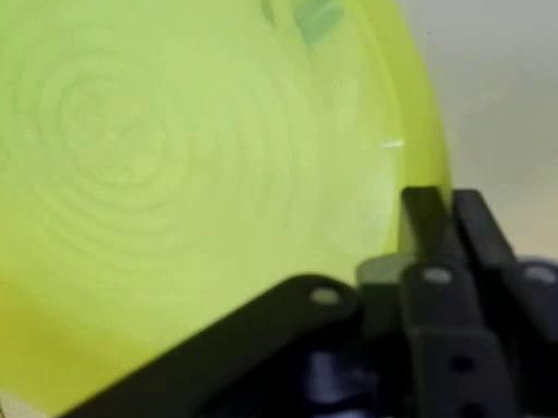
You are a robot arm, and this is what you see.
Q1. Please give distance of the point at (465, 302) from the point at (171, 117). [inches] Tell me briefly.
A1. About 3.5 in.

Q2. The point at (32, 293) is how far from the yellow plate at (114, 94)? [inches] Tell me briefly.
A2. Approximately 2.9 in.

Q3. Tell me the distance from the camera to the yellow plate at (114, 94). [inches] Tell me briefly.
A3. 7.3 in or so.

Q4. Which would the camera see as farther away: the point at (355, 144) or the point at (205, 311)? Answer in a sentence.
A4. I think the point at (205, 311).

Q5. quick q: the point at (465, 302) farther from cam than the point at (555, 216)?
A5. no

